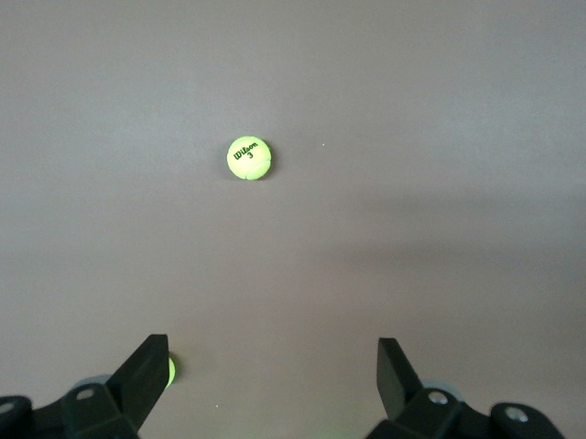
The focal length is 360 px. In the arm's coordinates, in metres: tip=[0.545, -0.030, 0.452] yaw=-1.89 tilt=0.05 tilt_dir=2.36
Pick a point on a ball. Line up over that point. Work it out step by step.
Ball: at (249, 153)
Where the gripper would land: (295, 225)
Error right in the image ≈ -0.066 m
Error up in the image ≈ 0.120 m
Image right, in the arm's axes = (cos(yaw), sin(yaw)) = (cos(-1.89), sin(-1.89)) = (-0.314, -0.949)
Image up, in the arm's axes = (-sin(yaw), cos(yaw)) = (0.949, -0.314)
Move = error right × image right + error up × image up = -0.066 × (-0.314, -0.949) + 0.120 × (0.949, -0.314) = (0.135, 0.025) m
New position = tip + move = (0.545, -0.030) + (0.135, 0.025) = (0.680, -0.005) m
Distance to move = √(0.135² + 0.025²) = 0.137 m
Lined up already (within 0.02 m)? 0.137 ≥ 0.02, so no
